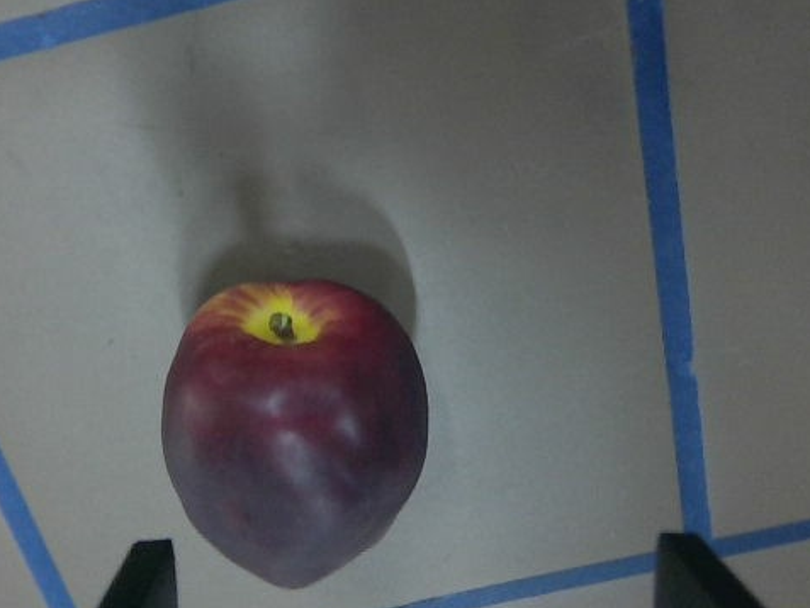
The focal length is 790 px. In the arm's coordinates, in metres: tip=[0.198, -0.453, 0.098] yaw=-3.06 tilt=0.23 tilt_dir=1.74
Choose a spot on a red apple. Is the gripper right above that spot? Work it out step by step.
Red apple: at (298, 396)
Going straight down, the gripper lands at: (394, 434)
Gap right in the picture ~ -0.024 m
Gap up in the picture ~ 0.014 m
Picture right, in the arm's axes = (cos(yaw), sin(yaw)) = (cos(-3.06), sin(-3.06)) = (-0.997, -0.082)
Picture up, in the arm's axes = (-sin(yaw), cos(yaw)) = (0.082, -0.997)
Move = gap right * picture right + gap up * picture up = -0.024 * (-0.997, -0.082) + 0.014 * (0.082, -0.997) = (0.025, -0.012) m
Target = tip + move = (0.198, -0.453) + (0.025, -0.012) = (0.223, -0.465) m
Length of the move = sqrt(0.025**2 + (-0.012)**2) = 0.028 m
Lined up (within 0.02 m)? 0.028 >= 0.02, so no
